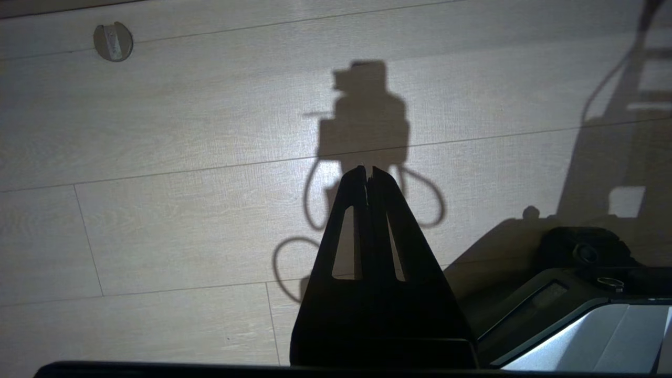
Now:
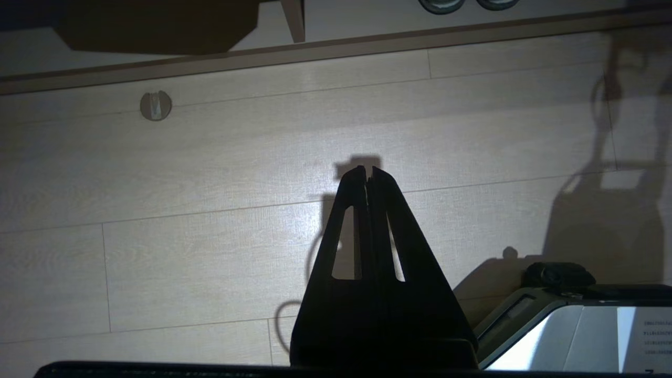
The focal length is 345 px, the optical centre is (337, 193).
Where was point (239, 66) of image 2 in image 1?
out of view
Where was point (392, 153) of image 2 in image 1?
[403, 98]
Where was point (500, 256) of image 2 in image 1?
[519, 216]
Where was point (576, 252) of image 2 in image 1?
[605, 212]
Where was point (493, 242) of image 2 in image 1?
[513, 201]
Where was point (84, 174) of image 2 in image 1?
[42, 128]
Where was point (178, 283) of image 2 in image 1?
[167, 247]
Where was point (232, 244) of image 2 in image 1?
[221, 206]
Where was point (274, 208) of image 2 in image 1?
[266, 165]
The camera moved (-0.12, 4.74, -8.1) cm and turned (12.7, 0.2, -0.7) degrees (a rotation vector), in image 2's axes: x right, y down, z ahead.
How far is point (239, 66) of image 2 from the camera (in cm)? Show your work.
Same point in image 1: out of view, so can't triangulate
Depth by eye ≈ 60.5 cm
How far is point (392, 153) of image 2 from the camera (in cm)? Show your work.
Same point in image 1: (403, 98)
Lens distortion: small
Without the rotation = (403, 98) rotated by (-12.7, -0.2, 0.7) degrees = (400, 178)
Shift in y = 178 - 153 = 25 px
Pixels from centre = 178 - 193 = -15 px
Depth = (focal length × move down - pixels from centre × move ahead) / shift = (345 × 4.74 - (-15) × (-8.1)) / 25 = (1635.3 - 121.5) / 25 = 1513.8 / 25 = 60.6 cm
